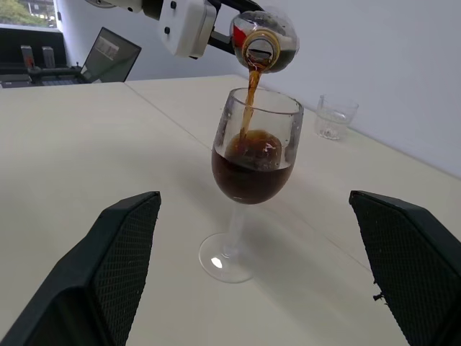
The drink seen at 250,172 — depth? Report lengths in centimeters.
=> Approx. 22.4cm.
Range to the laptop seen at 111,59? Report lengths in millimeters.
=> Approx. 931mm.
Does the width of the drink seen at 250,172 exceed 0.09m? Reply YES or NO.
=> NO.
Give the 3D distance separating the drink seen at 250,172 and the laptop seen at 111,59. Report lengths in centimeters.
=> Approx. 89.4cm.
